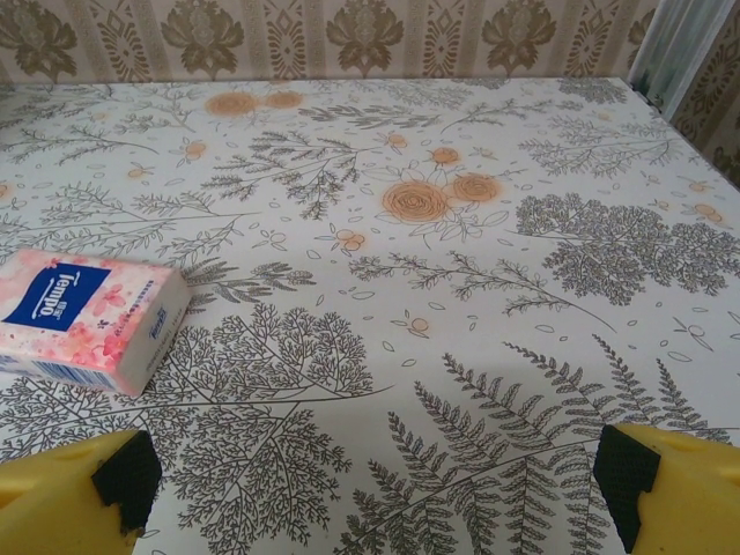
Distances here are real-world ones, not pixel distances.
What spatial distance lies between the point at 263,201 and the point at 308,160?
0.167 feet

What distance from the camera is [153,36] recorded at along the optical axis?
0.383 metres

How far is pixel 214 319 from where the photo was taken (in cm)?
21.1

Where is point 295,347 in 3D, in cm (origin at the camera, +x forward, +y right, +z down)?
(20.1, -3.5, 3.1)

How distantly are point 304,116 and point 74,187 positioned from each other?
0.533 feet

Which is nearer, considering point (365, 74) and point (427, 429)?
point (427, 429)

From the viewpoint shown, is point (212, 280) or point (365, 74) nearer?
point (212, 280)

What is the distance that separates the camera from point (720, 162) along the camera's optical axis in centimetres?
39.0

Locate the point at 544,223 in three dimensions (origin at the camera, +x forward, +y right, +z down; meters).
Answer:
(0.264, 0.100, -0.031)

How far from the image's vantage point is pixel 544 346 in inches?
8.08

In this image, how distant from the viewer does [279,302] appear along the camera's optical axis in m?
0.219

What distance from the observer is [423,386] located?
190mm

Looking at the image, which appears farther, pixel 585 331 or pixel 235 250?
pixel 235 250

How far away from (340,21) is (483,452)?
36.8cm

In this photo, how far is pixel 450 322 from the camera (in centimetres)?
21.3

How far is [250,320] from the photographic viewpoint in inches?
8.30

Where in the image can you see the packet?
(87, 319)

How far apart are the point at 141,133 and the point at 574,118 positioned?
326 mm
